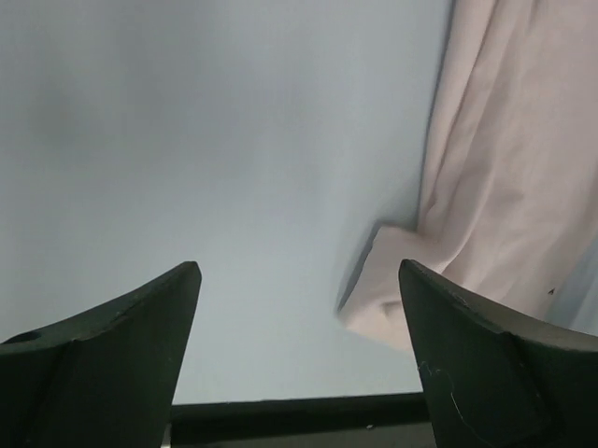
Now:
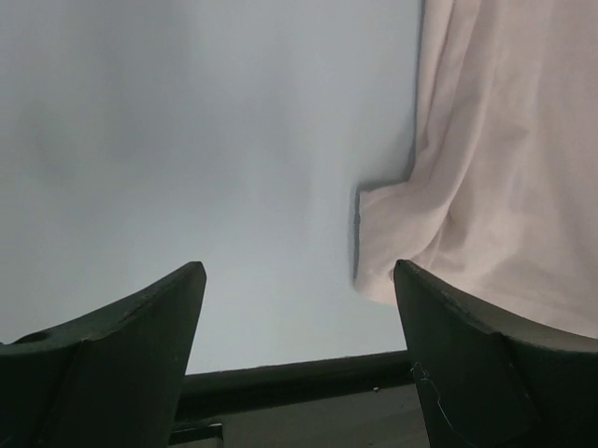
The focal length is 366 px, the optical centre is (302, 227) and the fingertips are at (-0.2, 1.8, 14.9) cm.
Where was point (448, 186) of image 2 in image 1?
[454, 246]
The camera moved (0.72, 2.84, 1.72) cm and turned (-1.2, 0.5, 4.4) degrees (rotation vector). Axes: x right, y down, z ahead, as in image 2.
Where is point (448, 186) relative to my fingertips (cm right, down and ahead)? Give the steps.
In image 1: (454, 246)
Lens distortion: small
With the camera's turn undone = (454, 246) rotated by (1.2, -0.5, -4.4) degrees = (451, 227)
Parallax in y = 227 - 186 = 41 px
Pixels from centre = 227 - 227 = 0 px
Depth = (focal length * move down - pixels from centre * move ahead) / parallax = (366 * 2.84 - 0 * 1.72) / 41 = (1039.44 - 0) / 41 = 1039.44 / 41 = 25.4 cm
Right of the camera = (x - centre x) * depth / focal length = (448 - 302) * 25.4 / 366 = 10.1 cm
Down from the camera = (y - centre y) * depth / focal length = (186 - 227) * 25.4 / 366 = -2.8 cm
Offset = (right, down, depth) - fingertips = (10.1, -2.8, 25.4) - (-0.2, 1.8, 14.9) = (10.3, -4.6, 10.5) cm
Between the fingers? no
